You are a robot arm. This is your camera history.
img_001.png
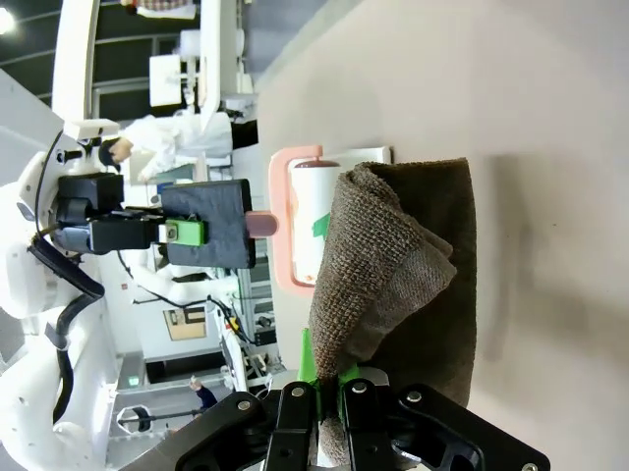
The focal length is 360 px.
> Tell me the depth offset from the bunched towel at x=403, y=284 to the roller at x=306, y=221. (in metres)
0.205
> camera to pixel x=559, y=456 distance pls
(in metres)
0.165
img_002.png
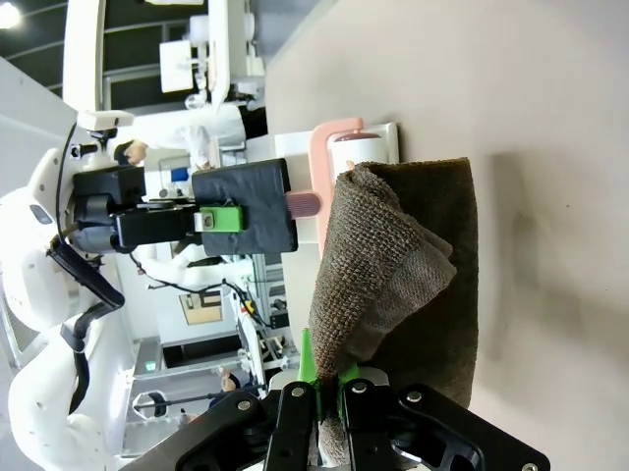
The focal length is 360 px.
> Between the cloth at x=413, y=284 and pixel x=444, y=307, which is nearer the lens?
cloth at x=413, y=284
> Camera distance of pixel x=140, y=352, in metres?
5.138
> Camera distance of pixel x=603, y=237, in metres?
0.137
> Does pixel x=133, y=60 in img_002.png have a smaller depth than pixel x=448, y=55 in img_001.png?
no
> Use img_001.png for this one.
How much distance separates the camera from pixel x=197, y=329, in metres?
2.990
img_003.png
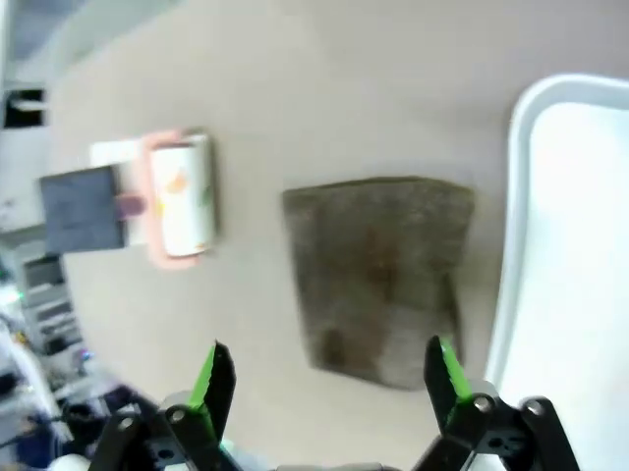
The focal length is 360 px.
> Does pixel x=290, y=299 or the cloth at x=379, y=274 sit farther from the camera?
pixel x=290, y=299
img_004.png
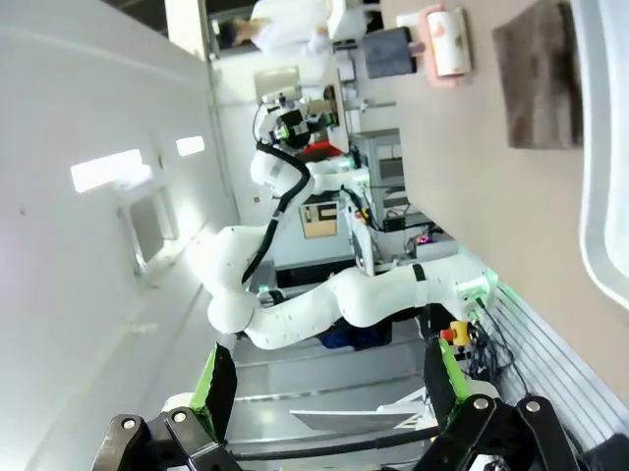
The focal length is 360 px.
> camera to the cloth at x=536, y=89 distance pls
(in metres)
0.320
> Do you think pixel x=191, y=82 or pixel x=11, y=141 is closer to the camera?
pixel x=11, y=141
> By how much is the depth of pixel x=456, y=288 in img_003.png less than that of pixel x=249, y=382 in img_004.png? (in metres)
3.690
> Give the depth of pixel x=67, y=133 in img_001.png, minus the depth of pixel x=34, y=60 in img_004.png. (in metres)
-1.132
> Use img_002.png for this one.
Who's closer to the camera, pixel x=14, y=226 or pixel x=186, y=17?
pixel x=14, y=226
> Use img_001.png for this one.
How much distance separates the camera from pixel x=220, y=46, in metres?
1.291
